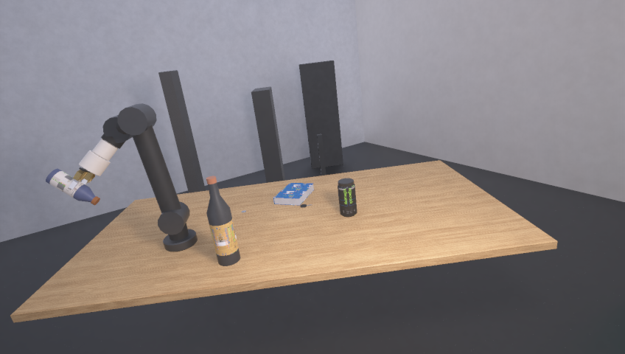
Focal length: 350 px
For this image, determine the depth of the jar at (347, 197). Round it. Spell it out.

One hundred thirty-seven centimetres

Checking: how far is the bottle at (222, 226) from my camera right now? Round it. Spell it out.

One hundred twelve centimetres

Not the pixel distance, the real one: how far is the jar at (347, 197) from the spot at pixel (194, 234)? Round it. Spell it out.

Sixty-one centimetres

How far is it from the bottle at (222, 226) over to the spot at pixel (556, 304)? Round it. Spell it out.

One hundred eighty-one centimetres

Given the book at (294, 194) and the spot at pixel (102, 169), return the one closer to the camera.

The spot at pixel (102, 169)

